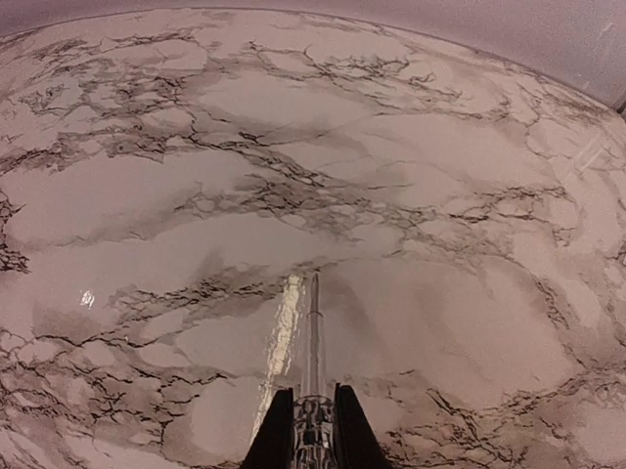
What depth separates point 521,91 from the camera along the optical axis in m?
0.275

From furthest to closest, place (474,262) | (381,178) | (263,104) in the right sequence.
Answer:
(263,104) > (381,178) > (474,262)

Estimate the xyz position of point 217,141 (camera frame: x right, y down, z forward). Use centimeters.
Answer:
(-6.0, -6.2, 22.0)

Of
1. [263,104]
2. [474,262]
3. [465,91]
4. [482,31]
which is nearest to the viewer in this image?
[474,262]

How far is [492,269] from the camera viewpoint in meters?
0.186

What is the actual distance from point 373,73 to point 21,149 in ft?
1.038

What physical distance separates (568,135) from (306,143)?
0.262 metres

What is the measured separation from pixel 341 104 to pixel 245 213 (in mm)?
115

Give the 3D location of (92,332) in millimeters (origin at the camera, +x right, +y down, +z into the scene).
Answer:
(-119, 56, 158)

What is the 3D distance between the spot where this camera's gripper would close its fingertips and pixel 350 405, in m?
0.019

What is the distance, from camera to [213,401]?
0.485 ft

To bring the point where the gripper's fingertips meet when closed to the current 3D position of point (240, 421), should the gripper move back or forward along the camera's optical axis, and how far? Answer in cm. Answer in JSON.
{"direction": "forward", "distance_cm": 5.0}

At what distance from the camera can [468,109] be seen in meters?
0.250

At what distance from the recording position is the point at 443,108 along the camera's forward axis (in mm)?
247

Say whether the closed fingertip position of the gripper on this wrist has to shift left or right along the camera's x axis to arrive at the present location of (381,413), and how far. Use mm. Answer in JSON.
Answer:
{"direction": "right", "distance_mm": 36}

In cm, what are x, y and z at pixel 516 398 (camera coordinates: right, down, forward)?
(12.1, 9.5, 15.0)

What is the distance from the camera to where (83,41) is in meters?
0.290

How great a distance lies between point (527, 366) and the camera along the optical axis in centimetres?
15.9

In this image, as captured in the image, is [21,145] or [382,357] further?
[21,145]

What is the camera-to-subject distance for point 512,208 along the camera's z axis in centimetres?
20.7

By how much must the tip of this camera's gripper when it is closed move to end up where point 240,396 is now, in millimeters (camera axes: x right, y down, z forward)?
(-34, 29, 56)

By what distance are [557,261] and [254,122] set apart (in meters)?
0.236

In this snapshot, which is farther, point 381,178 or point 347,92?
point 347,92

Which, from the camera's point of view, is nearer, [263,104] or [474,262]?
[474,262]

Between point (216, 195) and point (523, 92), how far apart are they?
1.020 ft

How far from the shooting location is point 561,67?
302 millimetres

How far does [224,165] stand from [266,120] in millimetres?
48
